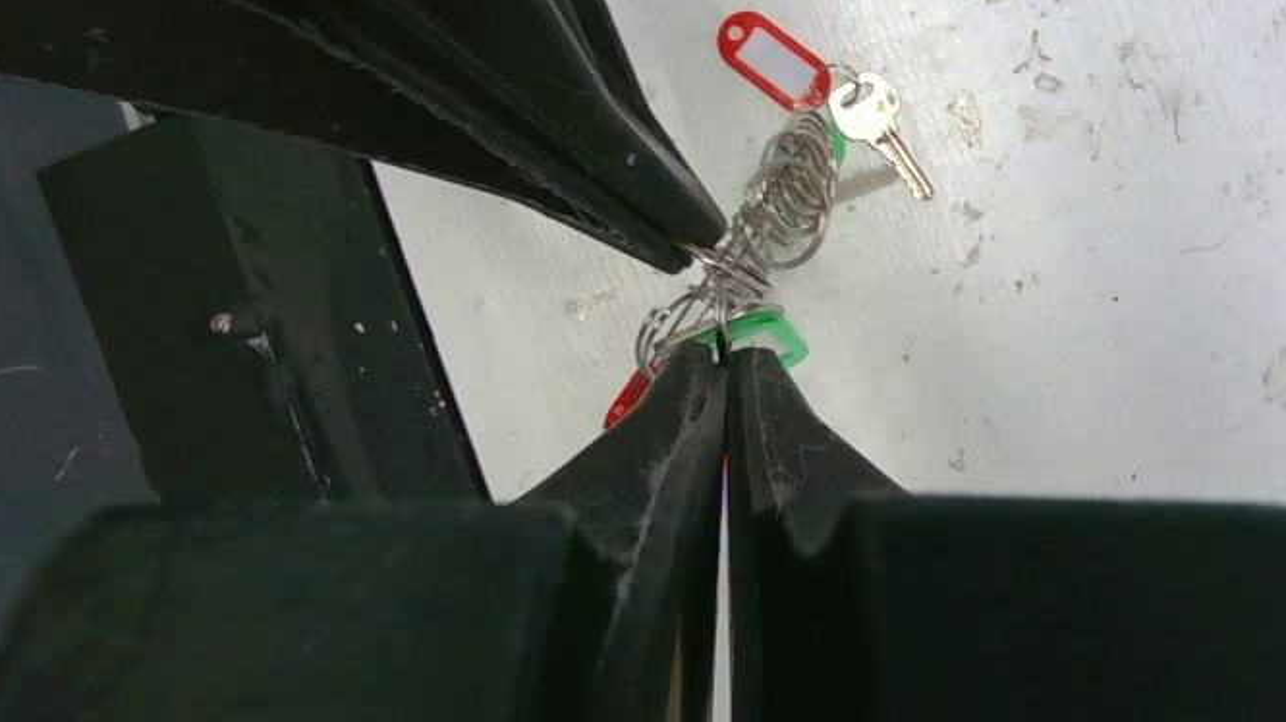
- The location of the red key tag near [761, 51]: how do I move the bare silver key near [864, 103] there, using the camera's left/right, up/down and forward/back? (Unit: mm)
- 39 mm to the left, 21 mm up, 3 mm forward
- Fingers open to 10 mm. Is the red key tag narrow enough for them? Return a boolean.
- false
